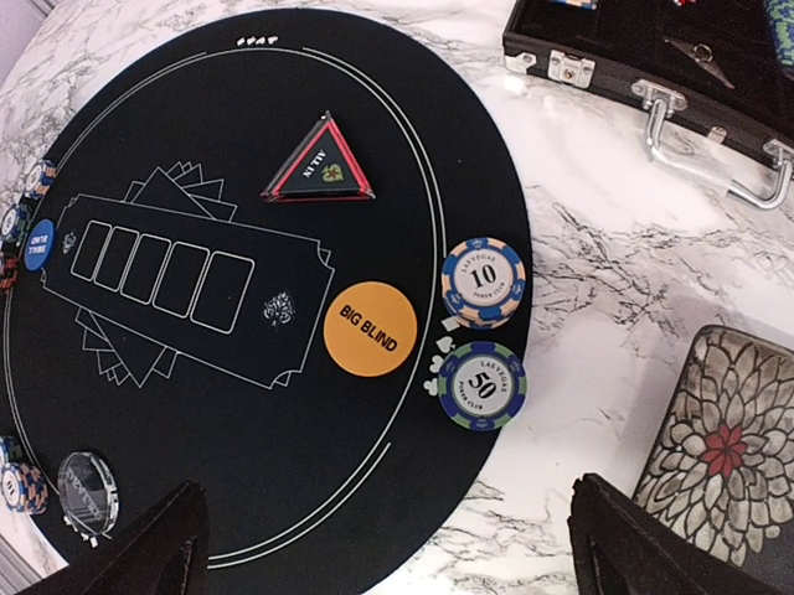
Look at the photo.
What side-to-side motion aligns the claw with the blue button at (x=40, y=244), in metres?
Left by 0.310 metres.
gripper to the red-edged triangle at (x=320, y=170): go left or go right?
Left.
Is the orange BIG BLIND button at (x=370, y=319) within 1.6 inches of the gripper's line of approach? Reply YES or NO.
YES.
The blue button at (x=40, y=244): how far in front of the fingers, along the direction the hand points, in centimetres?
22.4 centimetres.
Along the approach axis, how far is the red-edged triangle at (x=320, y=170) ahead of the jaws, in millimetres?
191 millimetres.
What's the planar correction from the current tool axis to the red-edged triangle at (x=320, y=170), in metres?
Left by 0.039 metres, up by 0.047 metres.
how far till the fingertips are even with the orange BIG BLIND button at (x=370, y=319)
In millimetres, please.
129 millimetres.
